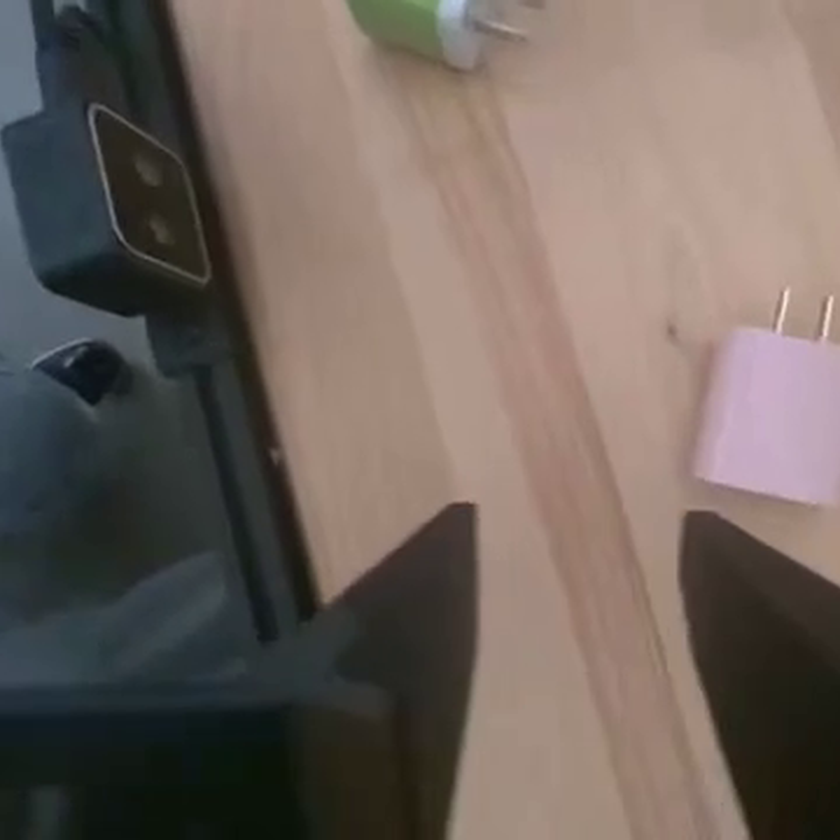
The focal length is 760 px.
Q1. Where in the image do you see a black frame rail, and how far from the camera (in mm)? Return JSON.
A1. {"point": [227, 444], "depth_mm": 233}

